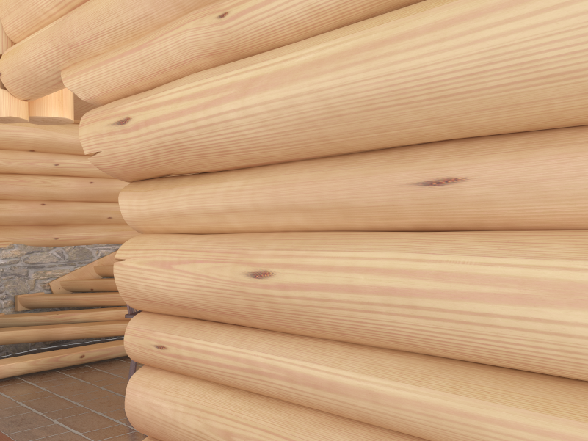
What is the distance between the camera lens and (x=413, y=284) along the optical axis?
218cm

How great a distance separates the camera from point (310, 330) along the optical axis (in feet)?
8.79

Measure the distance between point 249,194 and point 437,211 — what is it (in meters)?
1.04

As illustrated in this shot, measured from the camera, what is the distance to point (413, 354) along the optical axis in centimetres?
238

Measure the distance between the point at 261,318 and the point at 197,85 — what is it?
117cm

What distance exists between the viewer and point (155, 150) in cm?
346

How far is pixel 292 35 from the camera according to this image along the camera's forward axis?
2.84 m

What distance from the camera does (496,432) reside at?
1986mm

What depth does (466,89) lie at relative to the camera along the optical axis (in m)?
2.04

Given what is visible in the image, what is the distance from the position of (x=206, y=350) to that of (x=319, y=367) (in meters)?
0.78

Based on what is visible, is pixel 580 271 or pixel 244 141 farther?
pixel 244 141

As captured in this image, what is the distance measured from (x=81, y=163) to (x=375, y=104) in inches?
311

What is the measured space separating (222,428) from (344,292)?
1040 mm

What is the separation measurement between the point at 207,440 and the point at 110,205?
7.20m

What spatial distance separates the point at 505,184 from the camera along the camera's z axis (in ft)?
6.73

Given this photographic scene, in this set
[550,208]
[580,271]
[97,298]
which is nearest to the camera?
[580,271]

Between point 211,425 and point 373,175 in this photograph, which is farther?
point 211,425

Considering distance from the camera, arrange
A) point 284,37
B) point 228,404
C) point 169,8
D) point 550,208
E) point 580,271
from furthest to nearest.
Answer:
point 169,8, point 228,404, point 284,37, point 550,208, point 580,271

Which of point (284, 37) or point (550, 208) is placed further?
point (284, 37)

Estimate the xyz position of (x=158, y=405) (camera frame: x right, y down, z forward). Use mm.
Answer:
(-714, 973, 3441)

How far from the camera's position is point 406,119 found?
227cm

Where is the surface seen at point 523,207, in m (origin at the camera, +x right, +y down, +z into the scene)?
(0.72, -0.04, 2.04)

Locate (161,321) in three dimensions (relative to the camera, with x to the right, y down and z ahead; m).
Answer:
(-0.72, 0.55, 3.58)
